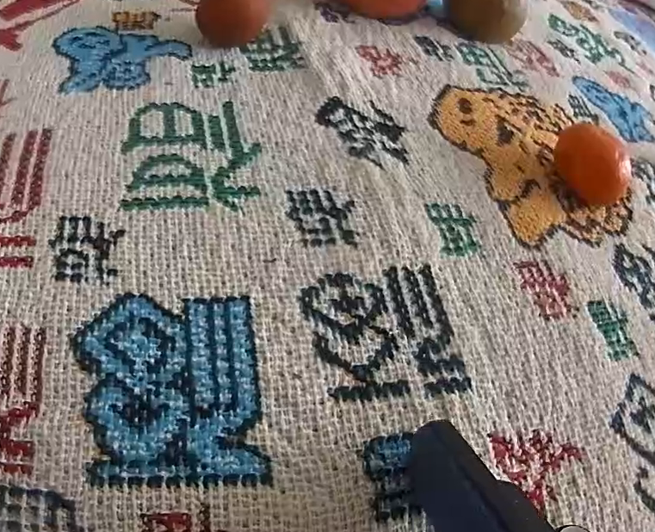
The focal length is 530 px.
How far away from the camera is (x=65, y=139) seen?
0.522 feet

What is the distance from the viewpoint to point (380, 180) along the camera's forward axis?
0.563ft

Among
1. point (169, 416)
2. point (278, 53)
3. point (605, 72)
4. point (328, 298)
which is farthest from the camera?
point (605, 72)

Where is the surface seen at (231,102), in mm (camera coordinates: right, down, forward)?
(-33, -60, 186)

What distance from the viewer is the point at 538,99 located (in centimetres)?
23.5

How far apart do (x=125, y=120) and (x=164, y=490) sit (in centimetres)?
12.6

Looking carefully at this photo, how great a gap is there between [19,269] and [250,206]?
0.069 meters

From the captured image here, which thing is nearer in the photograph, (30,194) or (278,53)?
(30,194)

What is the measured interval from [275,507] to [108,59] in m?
0.180

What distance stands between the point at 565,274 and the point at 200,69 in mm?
155

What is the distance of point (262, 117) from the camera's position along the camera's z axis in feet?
0.598

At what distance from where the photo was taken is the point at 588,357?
14.6 cm

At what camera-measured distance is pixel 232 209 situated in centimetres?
15.3

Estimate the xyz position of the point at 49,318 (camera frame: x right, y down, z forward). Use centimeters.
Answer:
(-6.8, 1.3, 11.9)

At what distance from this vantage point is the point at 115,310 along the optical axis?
4.91 inches

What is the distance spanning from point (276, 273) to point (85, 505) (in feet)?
0.251

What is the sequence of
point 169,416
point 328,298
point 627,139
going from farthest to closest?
point 627,139
point 328,298
point 169,416

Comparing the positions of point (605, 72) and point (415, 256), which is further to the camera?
point (605, 72)

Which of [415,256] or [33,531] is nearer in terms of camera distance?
[33,531]

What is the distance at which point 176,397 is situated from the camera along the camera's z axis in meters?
0.115

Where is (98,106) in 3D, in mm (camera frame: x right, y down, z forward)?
(-80, -59, 173)

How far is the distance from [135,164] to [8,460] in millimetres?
99

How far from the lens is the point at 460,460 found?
0.316 feet
